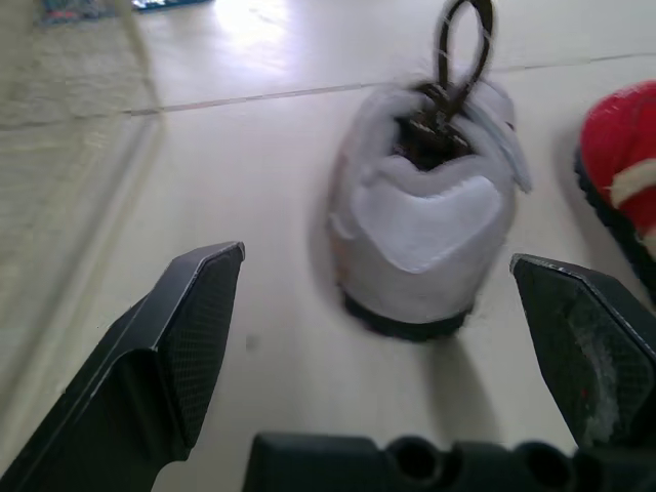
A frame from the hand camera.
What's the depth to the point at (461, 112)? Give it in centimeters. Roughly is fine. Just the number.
13
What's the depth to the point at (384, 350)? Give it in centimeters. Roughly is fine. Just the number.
12
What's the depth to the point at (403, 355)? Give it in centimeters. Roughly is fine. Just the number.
12
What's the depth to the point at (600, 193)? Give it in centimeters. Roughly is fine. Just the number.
16
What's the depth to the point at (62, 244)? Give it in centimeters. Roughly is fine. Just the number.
15
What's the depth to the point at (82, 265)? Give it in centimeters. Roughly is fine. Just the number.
14
